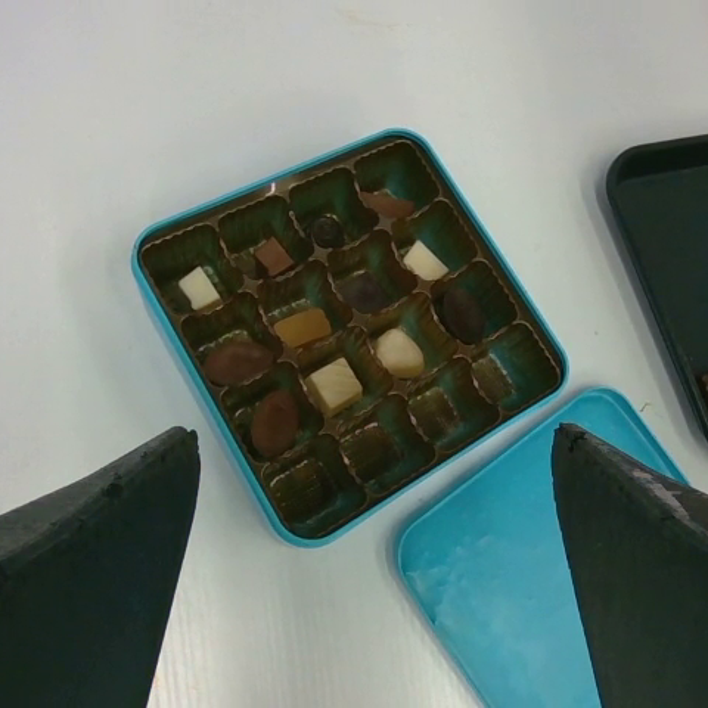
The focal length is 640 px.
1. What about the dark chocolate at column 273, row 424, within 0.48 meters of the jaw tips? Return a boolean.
True
